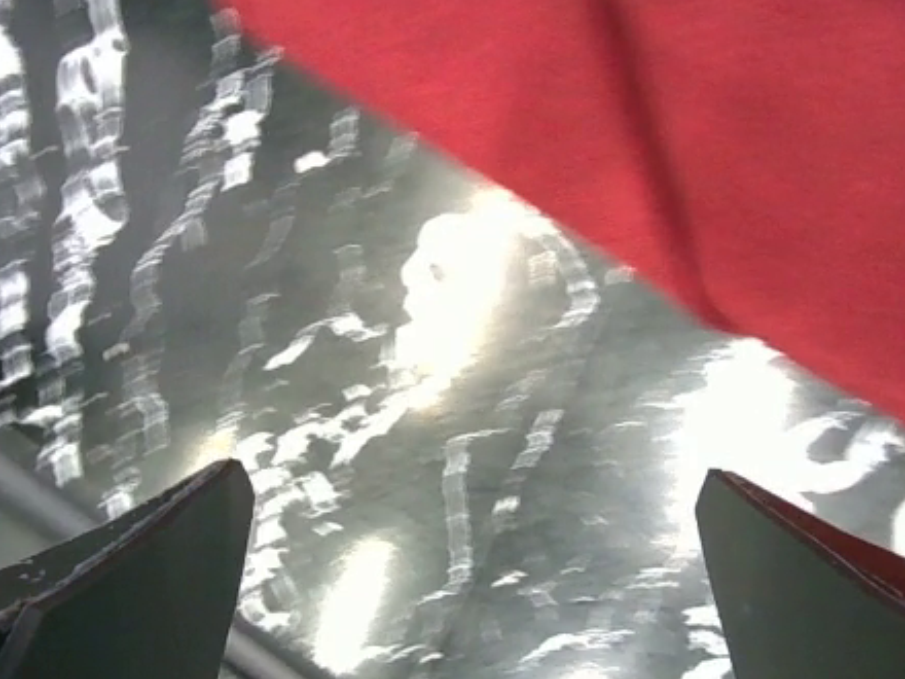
Input: What's the spacing between the jaw tips and the red cloth located at 862,169? Use a full sentence.
Output: The red cloth located at 862,169 is located 12.3 cm from the end effector's fingertips.
